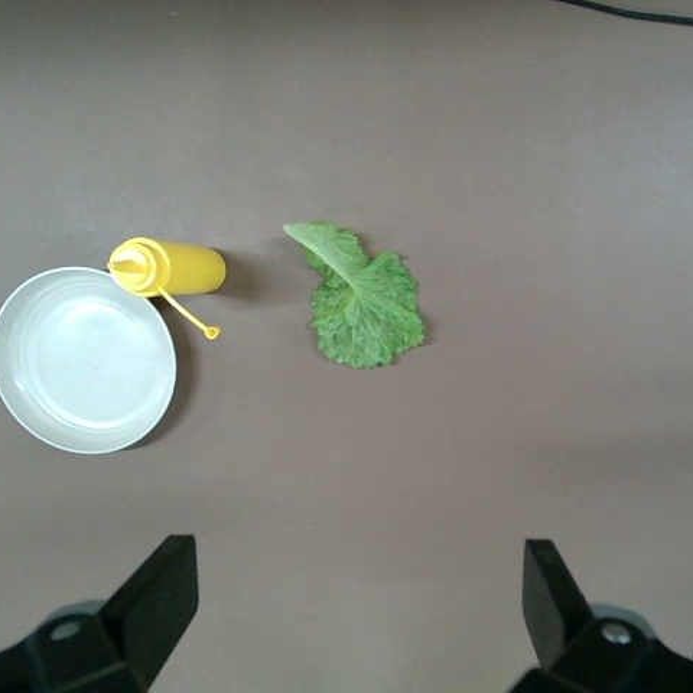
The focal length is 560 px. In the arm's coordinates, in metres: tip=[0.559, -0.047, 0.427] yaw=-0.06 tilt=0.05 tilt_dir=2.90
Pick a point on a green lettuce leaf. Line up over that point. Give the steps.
Green lettuce leaf: pixel (364, 299)
Where the gripper would land: (409, 362)
Error right in the image ≈ -0.044 m
Error up in the image ≈ 0.066 m
Image right, in the arm's axes = (cos(yaw), sin(yaw)) = (cos(-0.06), sin(-0.06)) = (0.998, -0.060)
Image up, in the arm's axes = (-sin(yaw), cos(yaw)) = (0.060, 0.998)
Move = error right × image right + error up × image up = -0.044 × (0.998, -0.060) + 0.066 × (0.060, 0.998) = (-0.040, 0.069) m
Goal = tip + move = (0.559, -0.047) + (-0.040, 0.069) = (0.519, 0.022) m
Length of the move = √((-0.040)² + 0.069²) = 0.080 m
Lined up to begin with (within 0.02 m)? 0.080 ≥ 0.02, so no
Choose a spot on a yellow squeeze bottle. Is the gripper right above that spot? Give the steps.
Yellow squeeze bottle: pixel (146, 266)
Where the gripper would land: (409, 362)
Error right in the image ≈ -0.201 m
Error up in the image ≈ 0.096 m
Image right, in the arm's axes = (cos(yaw), sin(yaw)) = (cos(-0.06), sin(-0.06)) = (0.998, -0.060)
Image up, in the arm's axes = (-sin(yaw), cos(yaw)) = (0.060, 0.998)
Move = error right × image right + error up × image up = -0.201 × (0.998, -0.060) + 0.096 × (0.060, 0.998) = (-0.195, 0.108) m
Goal = tip + move = (0.559, -0.047) + (-0.195, 0.108) = (0.364, 0.061) m
Length of the move = √((-0.195)² + 0.108²) = 0.223 m
Lined up (within 0.02 m)? 0.223 ≥ 0.02, so no
